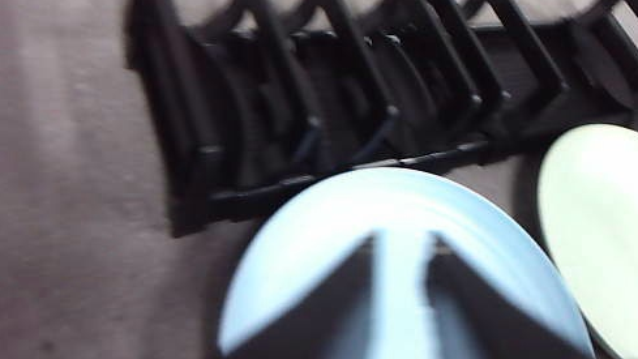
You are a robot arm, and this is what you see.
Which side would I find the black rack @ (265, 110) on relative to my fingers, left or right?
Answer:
left
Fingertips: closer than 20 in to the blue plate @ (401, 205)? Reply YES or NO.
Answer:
YES
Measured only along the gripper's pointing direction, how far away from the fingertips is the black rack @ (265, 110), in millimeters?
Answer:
212 mm
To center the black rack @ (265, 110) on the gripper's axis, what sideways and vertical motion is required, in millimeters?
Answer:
left 80 mm, down 37 mm
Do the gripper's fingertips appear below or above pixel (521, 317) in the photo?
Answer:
above
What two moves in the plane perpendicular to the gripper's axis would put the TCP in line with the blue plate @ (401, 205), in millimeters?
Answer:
left 2 mm, down 97 mm
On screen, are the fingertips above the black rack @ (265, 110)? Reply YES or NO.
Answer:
NO
